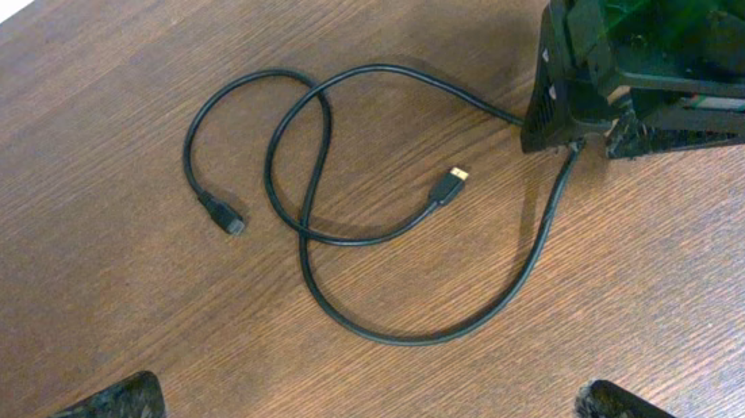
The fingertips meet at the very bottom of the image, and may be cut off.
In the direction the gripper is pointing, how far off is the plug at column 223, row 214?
8.6 inches
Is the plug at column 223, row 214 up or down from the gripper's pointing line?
Down
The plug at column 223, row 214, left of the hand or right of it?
Left
